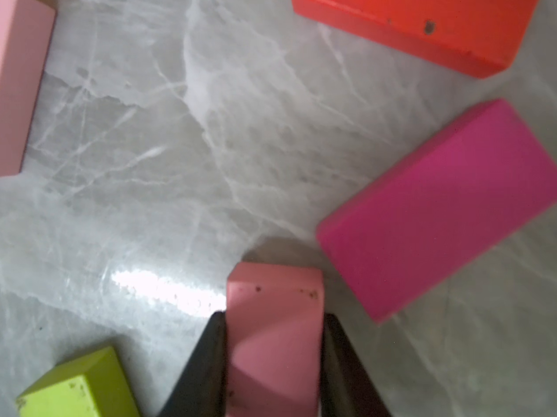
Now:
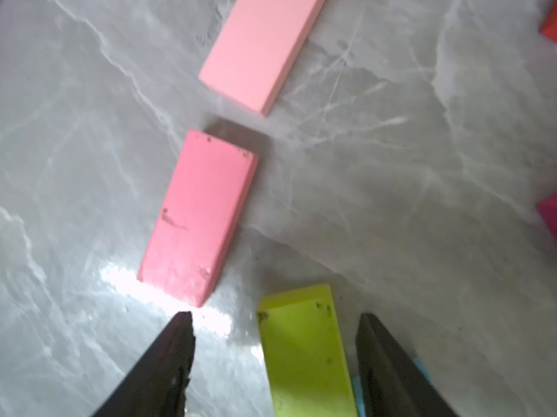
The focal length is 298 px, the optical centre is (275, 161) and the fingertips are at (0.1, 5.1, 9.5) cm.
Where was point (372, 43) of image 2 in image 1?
[113, 63]
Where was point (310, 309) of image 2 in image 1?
[65, 390]
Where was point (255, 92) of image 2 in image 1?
out of view
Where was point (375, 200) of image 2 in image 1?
[145, 247]
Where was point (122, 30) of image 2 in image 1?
out of view
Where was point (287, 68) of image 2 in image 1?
[15, 116]
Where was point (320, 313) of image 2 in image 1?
[76, 394]
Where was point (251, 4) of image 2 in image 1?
out of view
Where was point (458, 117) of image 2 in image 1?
[218, 136]
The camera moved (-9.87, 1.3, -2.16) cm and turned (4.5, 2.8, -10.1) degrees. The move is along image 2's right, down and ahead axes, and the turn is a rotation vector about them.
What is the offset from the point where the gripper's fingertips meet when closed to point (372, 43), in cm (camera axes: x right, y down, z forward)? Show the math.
Match in image 1: (113, 63)
Lens distortion: small
With the camera's turn undone = (113, 63) rotated by (-4.5, -2.8, 10.1) degrees = (116, 58)
Shift in x = 116 - 372 = -256 px
Pixels from centre = 116 - 275 = -159 px
Depth = (focal length × move right - pixels from centre × move ahead) / shift = (298 × (-9.87) - (-159) × (-2.16)) / (-256) = (-2941.26 - 343.44) / (-256) = -3284.7 / (-256) = 12.8 cm
Right of the camera ≈ 4.2 cm
Down from the camera ≈ -4.7 cm
From the fingertips = (right, down, depth) - fingertips = (4.2, -4.7, 12.8) - (0.1, 5.1, 9.5) = (4.1, -9.8, 3.3) cm
Between the fingers? no
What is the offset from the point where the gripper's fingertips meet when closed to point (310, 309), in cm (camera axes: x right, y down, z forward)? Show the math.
Match in image 1: (65, 390)
Lens distortion: small
With the camera's turn undone = (65, 390) rotated by (-4.5, -2.8, 10.1) degrees = (-16, 393)
Shift in x = -16 - 310 = -326 px
Pixels from centre = -16 - 275 = -291 px
Depth = (focal length × move right - pixels from centre × move ahead) / shift = (298 × (-9.87) - (-291) × (-2.16)) / (-326) = (-2941.26 - 628.56) / (-326) = -3569.82 / (-326) = 11.0 cm
Right of the camera ≈ 1.3 cm
Down from the camera ≈ 5.1 cm
From the fingertips = (right, down, depth) - fingertips = (1.3, 5.1, 11.0) - (0.1, 5.1, 9.5) = (1.2, 0.0, 1.5) cm
Between the fingers? maybe
